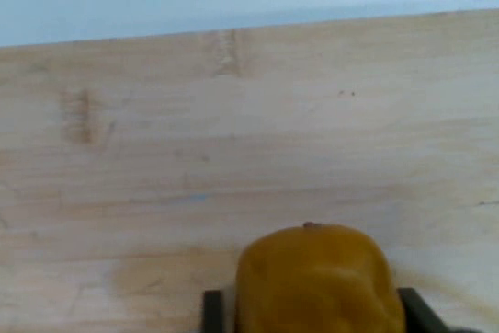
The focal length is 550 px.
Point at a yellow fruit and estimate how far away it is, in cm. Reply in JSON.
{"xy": [320, 313], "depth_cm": 15.5}
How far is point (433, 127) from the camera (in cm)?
23.3
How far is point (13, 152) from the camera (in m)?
0.24
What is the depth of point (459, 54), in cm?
23.7
